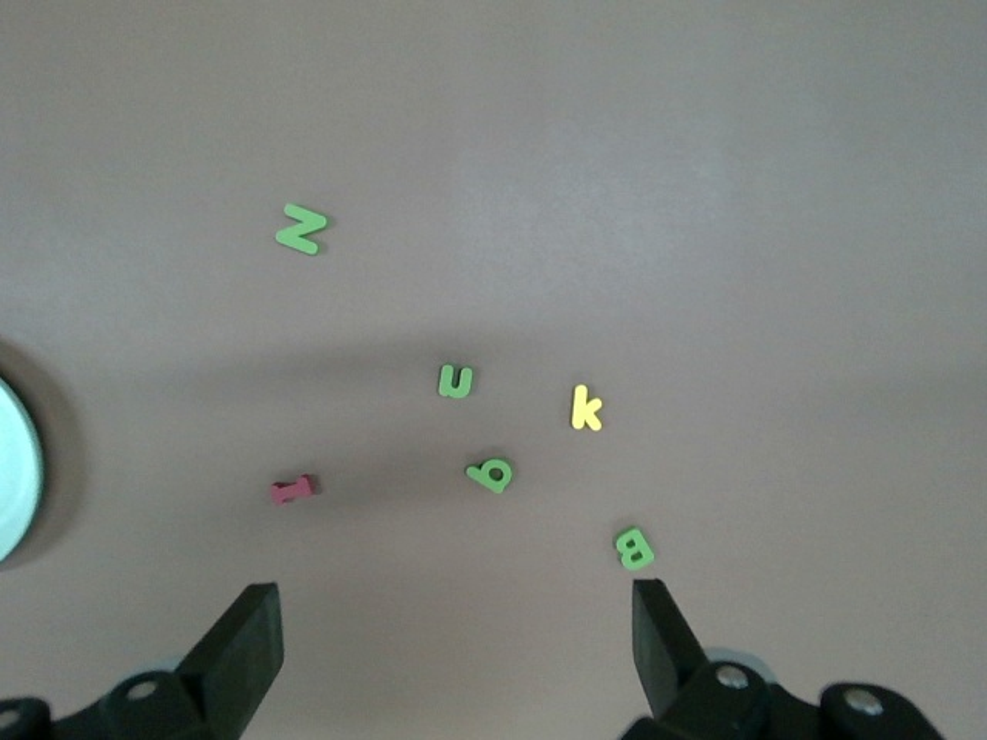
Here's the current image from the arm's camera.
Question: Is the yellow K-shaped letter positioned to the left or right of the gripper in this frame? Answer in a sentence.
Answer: With the gripper as reference, the yellow K-shaped letter sits to the right.

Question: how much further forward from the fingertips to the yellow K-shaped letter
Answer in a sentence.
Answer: The gripper's remaining advance to be level with the yellow K-shaped letter is 29.0 centimetres.

